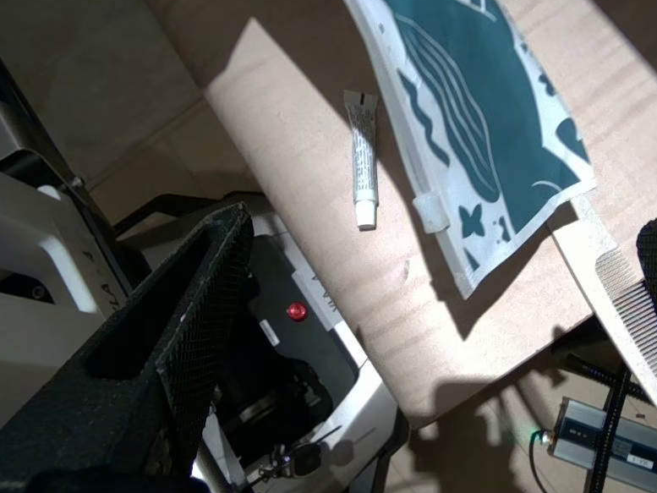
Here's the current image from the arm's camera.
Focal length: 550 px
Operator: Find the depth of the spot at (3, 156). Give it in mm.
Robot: about 452 mm
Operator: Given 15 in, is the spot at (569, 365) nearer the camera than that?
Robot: no
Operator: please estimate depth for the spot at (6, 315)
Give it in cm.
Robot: about 28.3 cm
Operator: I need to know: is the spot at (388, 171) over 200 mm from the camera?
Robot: yes
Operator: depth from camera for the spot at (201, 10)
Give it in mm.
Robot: about 337 mm
